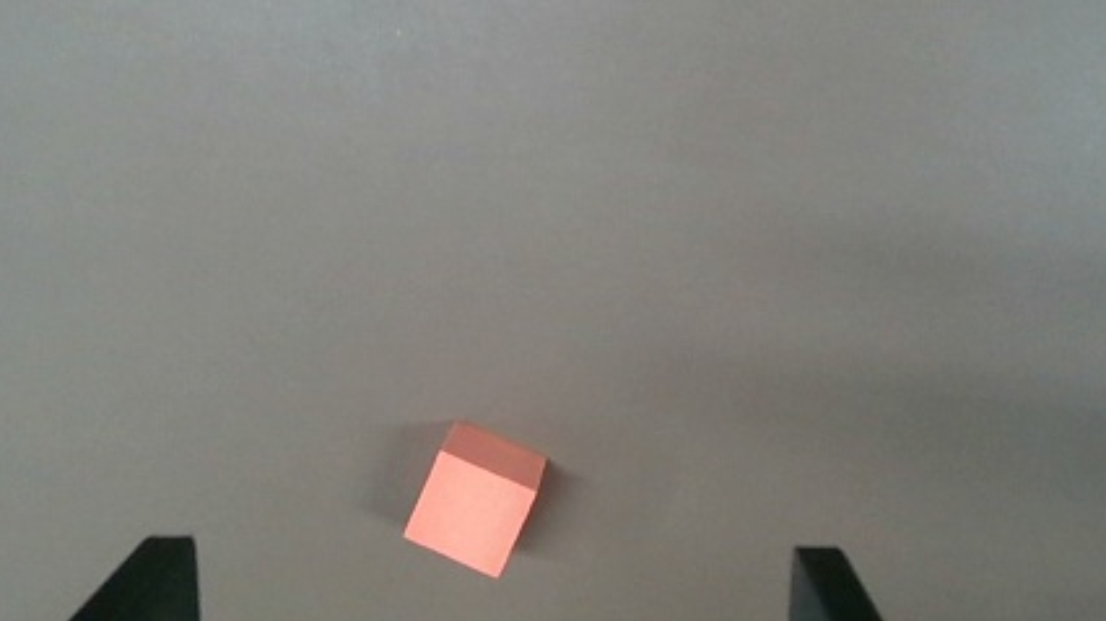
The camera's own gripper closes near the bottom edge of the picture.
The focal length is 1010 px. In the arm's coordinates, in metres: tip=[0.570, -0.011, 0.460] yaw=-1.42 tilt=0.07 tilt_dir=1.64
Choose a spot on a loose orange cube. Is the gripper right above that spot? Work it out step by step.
Loose orange cube: pixel (476, 500)
Going straight down, the gripper lands at: (599, 257)
Error right in the picture ≈ -0.072 m
Error up in the picture ≈ -0.136 m
Picture right, in the arm's axes = (cos(yaw), sin(yaw)) = (cos(-1.42), sin(-1.42)) = (0.150, -0.989)
Picture up, in the arm's axes = (-sin(yaw), cos(yaw)) = (0.989, 0.150)
Move = error right × picture right + error up × picture up = -0.072 × (0.150, -0.989) + (-0.136) × (0.989, 0.150) = (-0.145, 0.051) m
Goal = tip + move = (0.570, -0.011) + (-0.145, 0.051) = (0.425, 0.040) m
Distance to move = √((-0.145)² + 0.051²) = 0.154 m
Lined up (within 0.02 m)? 0.154 ≥ 0.02, so no
